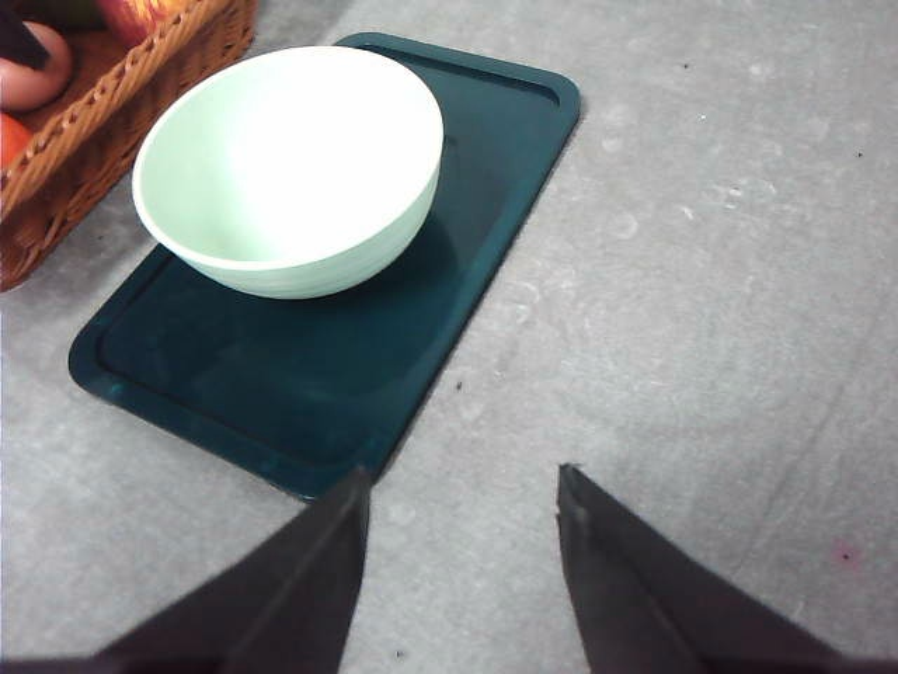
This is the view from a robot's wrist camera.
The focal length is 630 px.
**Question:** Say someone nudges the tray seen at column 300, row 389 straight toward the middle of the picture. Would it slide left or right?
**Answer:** Right

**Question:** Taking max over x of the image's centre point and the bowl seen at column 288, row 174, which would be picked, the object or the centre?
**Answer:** The centre

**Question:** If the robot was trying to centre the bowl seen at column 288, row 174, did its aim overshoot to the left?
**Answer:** No

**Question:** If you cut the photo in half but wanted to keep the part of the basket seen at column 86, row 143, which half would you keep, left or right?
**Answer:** Left

